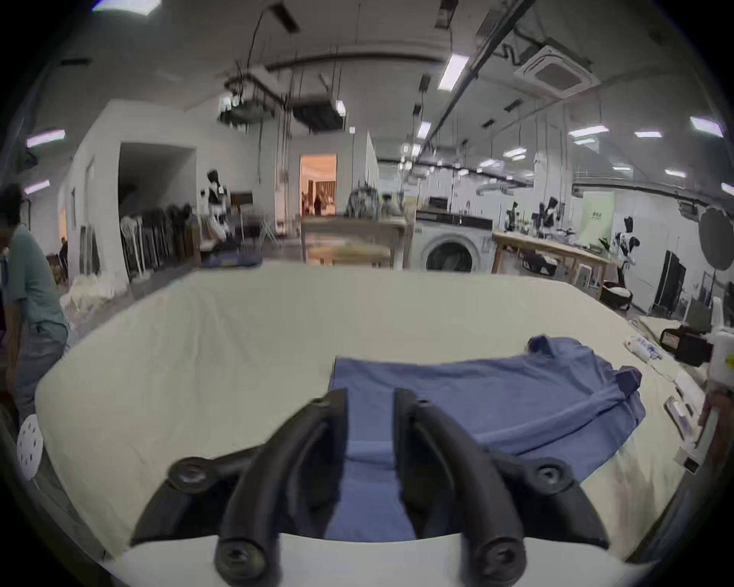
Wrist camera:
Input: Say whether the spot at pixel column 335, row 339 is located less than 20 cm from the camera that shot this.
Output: no
